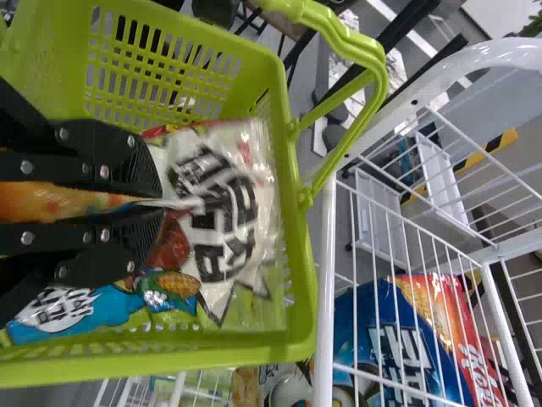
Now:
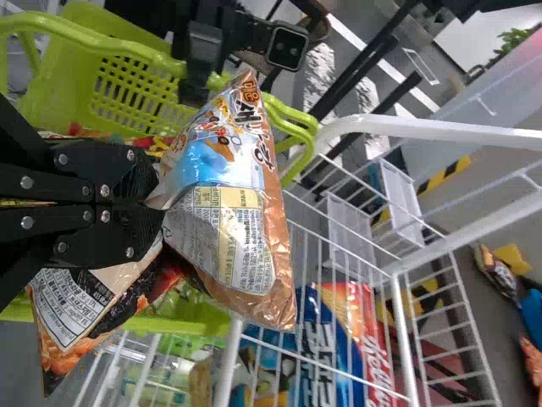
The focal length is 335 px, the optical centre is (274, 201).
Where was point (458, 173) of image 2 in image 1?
[502, 148]
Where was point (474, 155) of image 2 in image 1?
[522, 128]
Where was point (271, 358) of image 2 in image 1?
[341, 371]
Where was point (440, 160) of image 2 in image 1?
[481, 134]
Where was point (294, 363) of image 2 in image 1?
[374, 381]
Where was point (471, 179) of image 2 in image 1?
[517, 154]
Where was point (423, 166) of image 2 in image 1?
[460, 141]
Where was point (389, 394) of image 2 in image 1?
out of view
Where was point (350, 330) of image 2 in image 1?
[445, 338]
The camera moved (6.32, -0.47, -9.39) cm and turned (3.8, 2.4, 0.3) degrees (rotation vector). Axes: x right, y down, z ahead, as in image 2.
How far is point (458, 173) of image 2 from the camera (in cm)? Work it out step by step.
Same point in image 1: (502, 148)
Lens distortion: small
Without the rotation = (502, 148) rotated by (-3.8, -2.4, -0.3) degrees = (480, 171)
Shift in x = 480 − 458 = 22 px
Pixels from centre = 480 − 274 = 206 px
Depth = (focal length × move right − pixels from centre × move ahead) ÷ shift = (335 × 6.32 − 206 × (-9.39)) ÷ 22 = (2117.2 − (-1934.34)) ÷ 22 = 4051.54 ÷ 22 = 184.2 cm
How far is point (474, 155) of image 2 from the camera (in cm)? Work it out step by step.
Same point in image 1: (522, 128)
Lens distortion: small
Without the rotation = (522, 128) rotated by (-3.8, -2.4, -0.3) degrees = (498, 152)
Shift in x = 498 − 474 = 24 px
Pixels from centre = 498 − 274 = 224 px
Depth = (focal length × move right − pixels from centre × move ahead) ÷ shift = (335 × 6.32 − 224 × (-9.39)) ÷ 24 = (2117.2 − (-2103.36)) ÷ 24 = 4220.56 ÷ 24 = 175.9 cm
